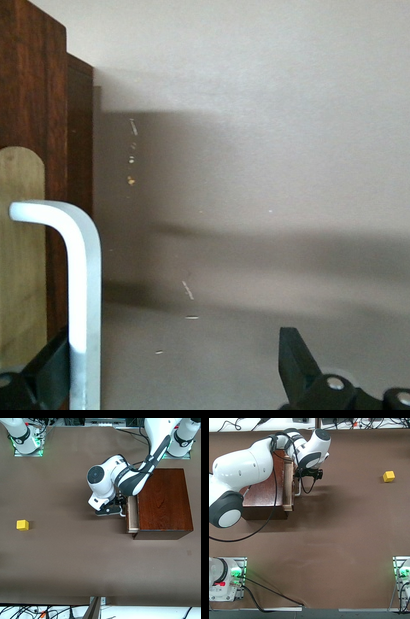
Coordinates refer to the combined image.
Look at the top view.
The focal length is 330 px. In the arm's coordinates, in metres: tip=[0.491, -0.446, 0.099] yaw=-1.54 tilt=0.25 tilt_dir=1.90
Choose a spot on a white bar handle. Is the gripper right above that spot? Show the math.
White bar handle: at (80, 282)
Spot straight below the gripper: (223, 263)
Offset right in the picture ~ -0.027 m
Offset up in the picture ~ 0.042 m, after correcting for the viewing angle (in raw pixels, the point is below the landing spot)
Picture right, in the arm's axes = (cos(yaw), sin(yaw)) = (cos(-1.54), sin(-1.54)) = (0.031, -1.000)
Picture up, in the arm's axes = (-sin(yaw), cos(yaw)) = (1.000, 0.031)
Move = offset right * picture right + offset up * picture up = -0.027 * (0.031, -1.000) + 0.042 * (1.000, 0.031) = (0.041, 0.028) m
Target = tip + move = (0.491, -0.446) + (0.041, 0.028) = (0.532, -0.418) m
Length of the move = sqrt(0.041**2 + 0.028**2) = 0.050 m
Lined up (within 0.02 m)? 0.050 >= 0.02, so no
